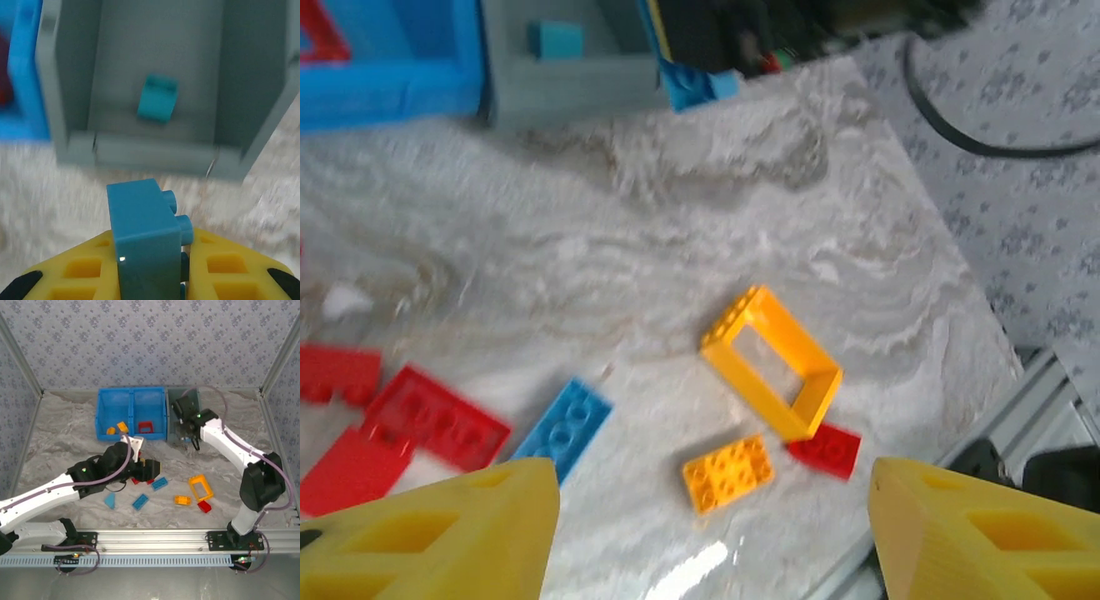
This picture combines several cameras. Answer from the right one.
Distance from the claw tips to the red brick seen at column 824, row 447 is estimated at 29 cm.
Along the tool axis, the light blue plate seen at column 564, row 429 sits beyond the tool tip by 15 cm.
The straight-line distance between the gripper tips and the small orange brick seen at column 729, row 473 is 24 cm.
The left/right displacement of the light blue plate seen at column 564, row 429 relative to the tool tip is 8 cm left.
